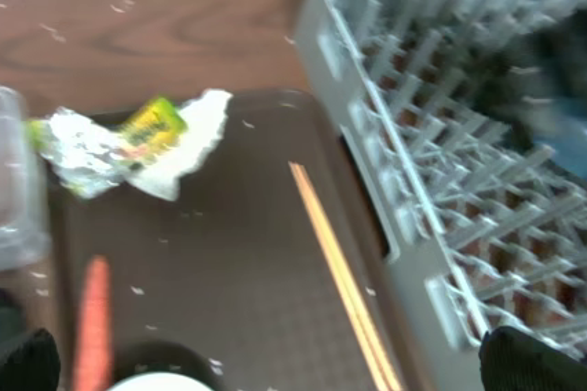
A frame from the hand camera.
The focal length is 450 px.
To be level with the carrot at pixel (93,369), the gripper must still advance 18 cm.
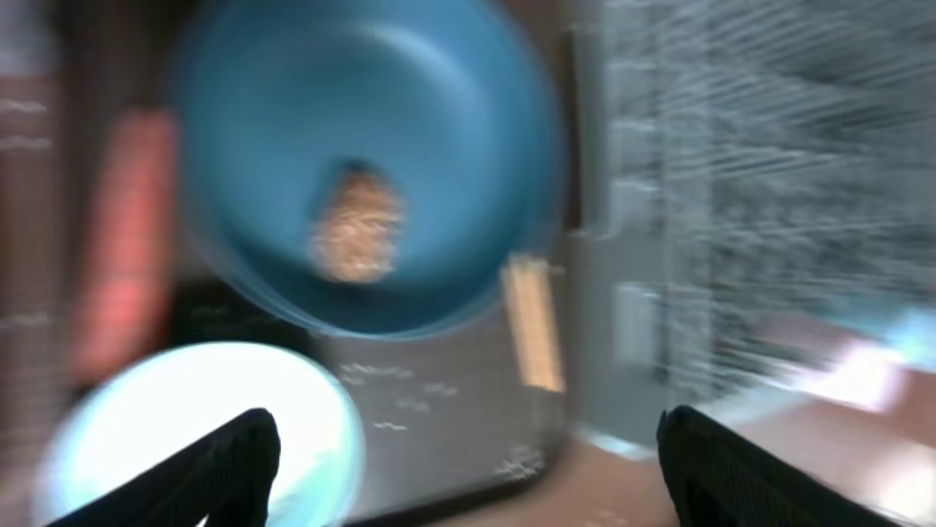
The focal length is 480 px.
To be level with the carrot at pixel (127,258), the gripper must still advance 12 cm.
